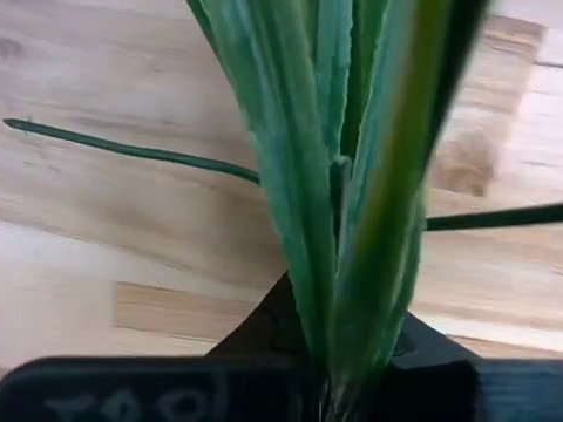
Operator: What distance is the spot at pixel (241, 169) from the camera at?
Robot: Its depth is about 10.0 centimeters.
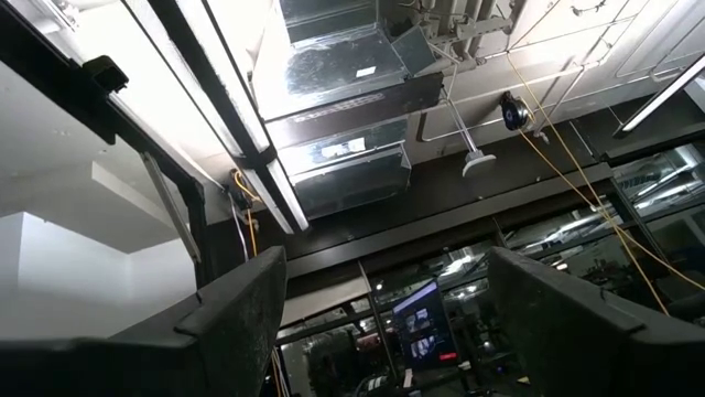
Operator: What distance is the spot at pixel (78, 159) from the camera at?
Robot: Its depth is about 238.8 centimeters.
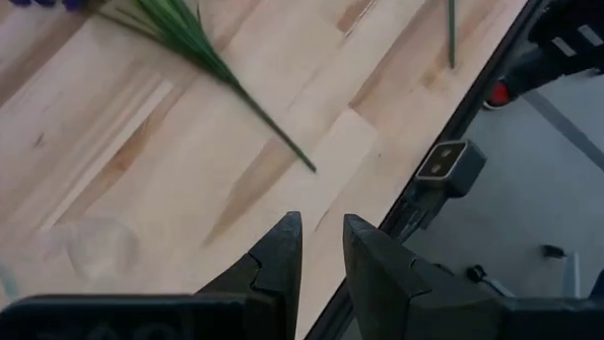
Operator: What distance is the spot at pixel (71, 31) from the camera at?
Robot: Its depth is about 26.9 centimeters.
